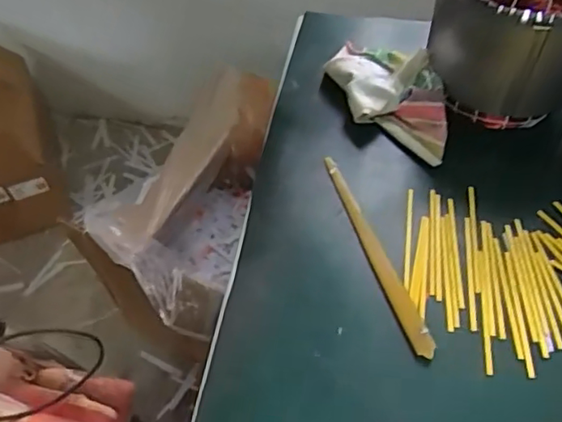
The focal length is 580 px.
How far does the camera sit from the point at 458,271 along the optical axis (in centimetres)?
49.0

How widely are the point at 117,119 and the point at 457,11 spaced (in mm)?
1173

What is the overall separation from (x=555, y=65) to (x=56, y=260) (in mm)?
1162

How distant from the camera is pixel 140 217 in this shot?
1013 millimetres

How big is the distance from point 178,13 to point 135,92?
302mm

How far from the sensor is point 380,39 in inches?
26.42

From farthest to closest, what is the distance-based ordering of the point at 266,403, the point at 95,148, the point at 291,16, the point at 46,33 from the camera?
1. the point at 95,148
2. the point at 46,33
3. the point at 291,16
4. the point at 266,403

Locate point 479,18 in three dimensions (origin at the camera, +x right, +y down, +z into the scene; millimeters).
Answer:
(176, -170, 510)

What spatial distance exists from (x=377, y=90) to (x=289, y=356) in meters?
0.278

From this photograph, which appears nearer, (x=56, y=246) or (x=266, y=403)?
(x=266, y=403)

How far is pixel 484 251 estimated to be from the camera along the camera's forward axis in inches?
19.60

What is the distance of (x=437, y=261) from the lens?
0.497 metres

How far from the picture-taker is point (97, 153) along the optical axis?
5.013 ft

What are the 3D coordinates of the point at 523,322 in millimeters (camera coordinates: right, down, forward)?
(193, 89, 458)

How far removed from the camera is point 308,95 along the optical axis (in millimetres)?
621

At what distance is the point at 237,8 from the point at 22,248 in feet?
2.543

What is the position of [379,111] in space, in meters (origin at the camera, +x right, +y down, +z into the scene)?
(0.098, -0.098, 0.572)

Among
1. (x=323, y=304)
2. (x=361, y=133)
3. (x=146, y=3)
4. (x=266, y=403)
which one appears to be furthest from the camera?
(x=146, y=3)

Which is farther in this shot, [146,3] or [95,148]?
[95,148]

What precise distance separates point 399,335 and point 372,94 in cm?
24.1

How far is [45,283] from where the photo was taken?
131.1 cm

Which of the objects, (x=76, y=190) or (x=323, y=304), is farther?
(x=76, y=190)

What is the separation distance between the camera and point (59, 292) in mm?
1302
